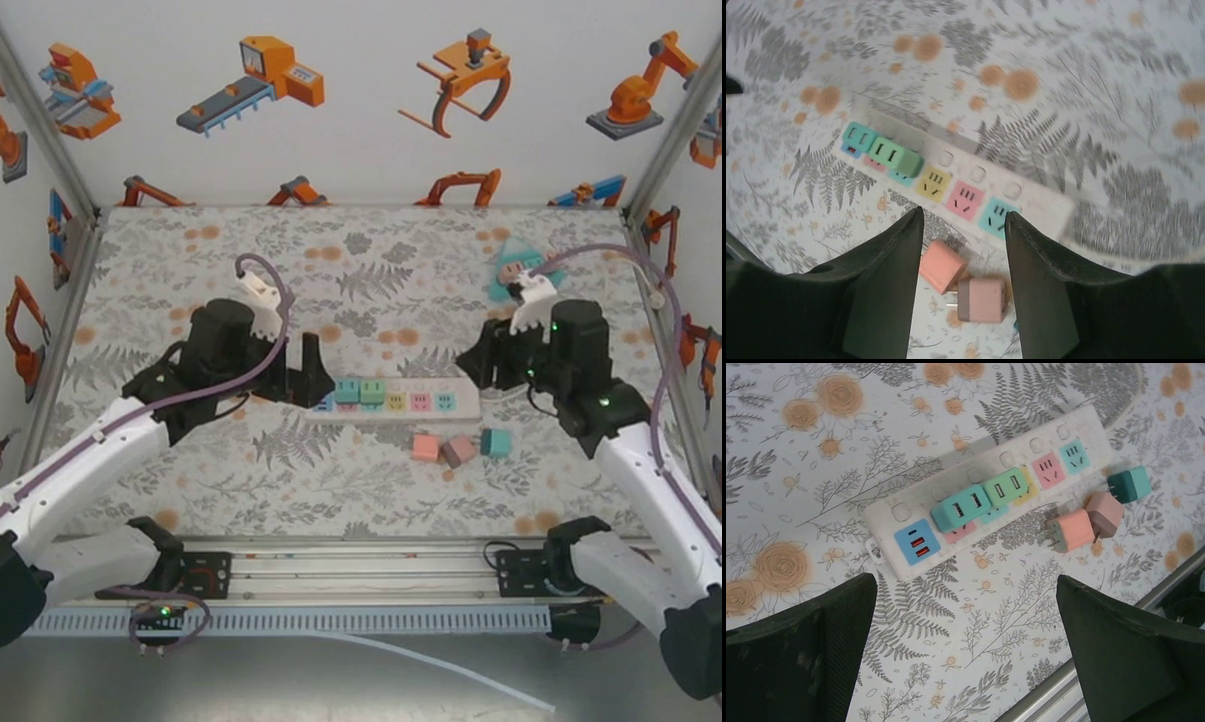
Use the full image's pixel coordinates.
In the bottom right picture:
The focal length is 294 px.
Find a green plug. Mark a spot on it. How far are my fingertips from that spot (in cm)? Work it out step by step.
Where the fingertips would meet: at (965, 580), depth ≈ 14.9 cm
Green plug: at (1004, 487), depth ≈ 25.6 cm
Ahead = object depth - fingertip depth = 25.6 - 14.9 = 10.7 cm
Right of the fingertips ≈ 3.6 cm
Down from the fingertips ≈ -6.8 cm
Total distance = sqrt(ahead^2 + right^2 + down^2) = sqrt(10.7^2 + 3.6^2 + (-6.8)^2) = 13.2 cm
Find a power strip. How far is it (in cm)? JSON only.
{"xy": [943, 490], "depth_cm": 28.4}
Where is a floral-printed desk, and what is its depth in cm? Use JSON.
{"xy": [800, 475], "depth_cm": 27.0}
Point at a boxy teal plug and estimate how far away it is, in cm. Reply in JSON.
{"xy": [962, 506], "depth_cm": 24.1}
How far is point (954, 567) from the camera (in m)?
0.317
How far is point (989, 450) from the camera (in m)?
0.303
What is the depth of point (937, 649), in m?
0.307
